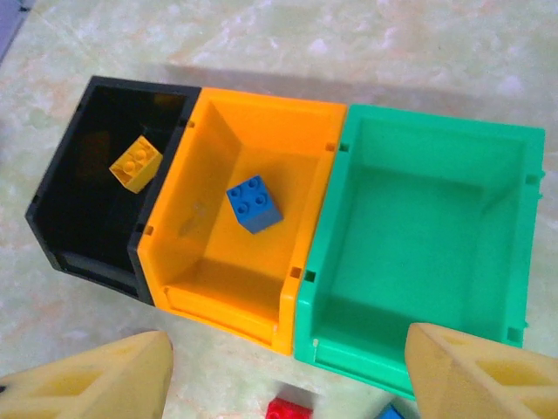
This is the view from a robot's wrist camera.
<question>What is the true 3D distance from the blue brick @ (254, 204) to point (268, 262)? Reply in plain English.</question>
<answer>The estimated distance from point (268, 262) to the blue brick @ (254, 204) is 55 mm.</answer>
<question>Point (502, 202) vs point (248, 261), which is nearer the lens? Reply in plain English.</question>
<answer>In this photo, of point (502, 202) and point (248, 261), the one closer to the camera is point (502, 202).</answer>
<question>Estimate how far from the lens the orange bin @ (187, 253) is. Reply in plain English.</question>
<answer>The distance from the camera to the orange bin @ (187, 253) is 289 mm.</answer>
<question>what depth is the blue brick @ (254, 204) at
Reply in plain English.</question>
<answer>As far as I can tell, the blue brick @ (254, 204) is 276 mm from the camera.</answer>
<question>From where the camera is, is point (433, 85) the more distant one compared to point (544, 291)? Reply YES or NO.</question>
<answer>YES</answer>
